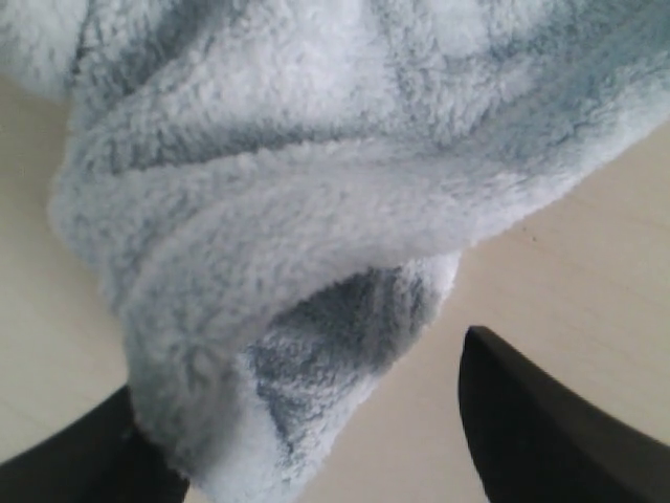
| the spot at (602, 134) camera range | 107 millimeters |
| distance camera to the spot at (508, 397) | 87 millimeters |
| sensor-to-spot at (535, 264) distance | 129 millimeters |
